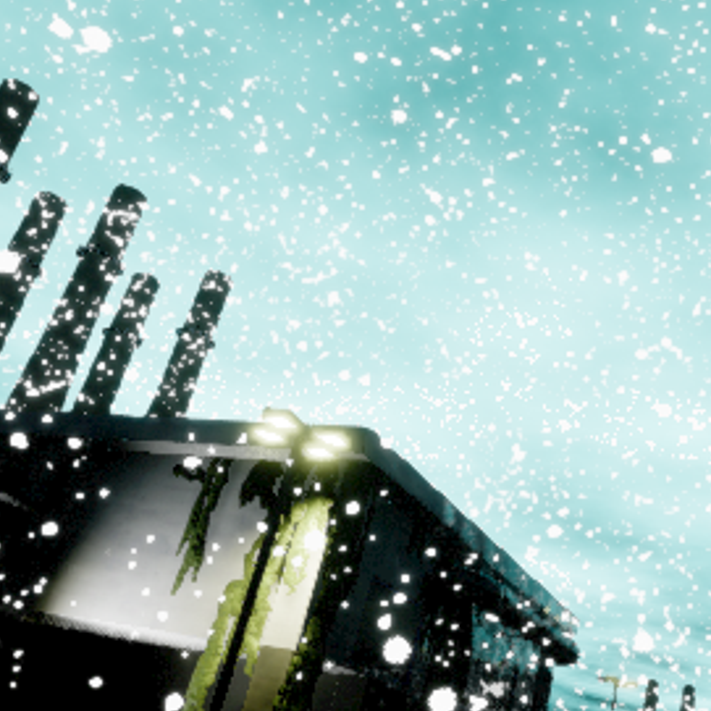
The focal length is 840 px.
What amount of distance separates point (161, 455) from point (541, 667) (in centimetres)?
2063

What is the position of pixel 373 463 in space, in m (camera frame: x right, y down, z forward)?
(0.67, 2.99, 22.20)

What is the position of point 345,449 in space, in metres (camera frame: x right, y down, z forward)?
(-0.07, 2.60, 21.99)

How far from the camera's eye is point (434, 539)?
27.6 metres

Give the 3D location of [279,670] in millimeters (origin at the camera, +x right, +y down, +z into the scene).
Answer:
(-1644, 7672, 20241)

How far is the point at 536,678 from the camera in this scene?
36262mm

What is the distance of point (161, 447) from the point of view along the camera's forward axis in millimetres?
25794

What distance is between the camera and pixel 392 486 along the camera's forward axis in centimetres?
2365

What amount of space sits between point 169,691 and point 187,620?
214 inches

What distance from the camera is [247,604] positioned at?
19.3 meters

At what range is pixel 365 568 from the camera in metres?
24.0

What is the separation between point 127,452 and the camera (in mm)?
27067

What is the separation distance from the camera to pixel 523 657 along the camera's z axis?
3489 centimetres

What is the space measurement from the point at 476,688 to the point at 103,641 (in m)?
13.1

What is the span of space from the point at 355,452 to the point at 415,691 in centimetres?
985

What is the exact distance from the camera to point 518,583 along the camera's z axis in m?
31.2
